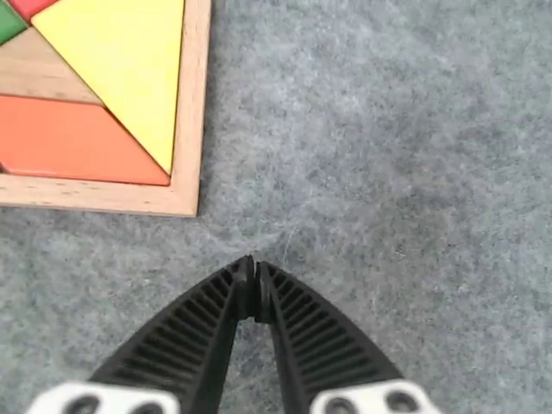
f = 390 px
### Checking: how far is the spot at pixel 111,75 from the spot at pixel 251,310, in inches? A rough figure will do.
About 4 inches.

### Checking: how far is the spot at pixel 107,390 from the spot at pixel 82,153, in inches? A rough figure will do.
About 3 inches.

### Checking: how far is the spot at pixel 207,118 from the spot at pixel 464,41, in inches? A rough figure will do.
About 5 inches.

### depth check: the spot at pixel 251,310 vs the spot at pixel 107,390, which is farther
The spot at pixel 251,310.

### camera to the spot at pixel 82,153 distance pls
(Unit: inches) A rough figure will do.
About 5 inches.

### Depth of the spot at pixel 241,260 from the viewer, in inches? A rough figure will do.
About 5 inches.

### From where the camera sits, does the spot at pixel 207,118 lie nearer than the spot at pixel 464,41? Reply YES or NO.
YES.

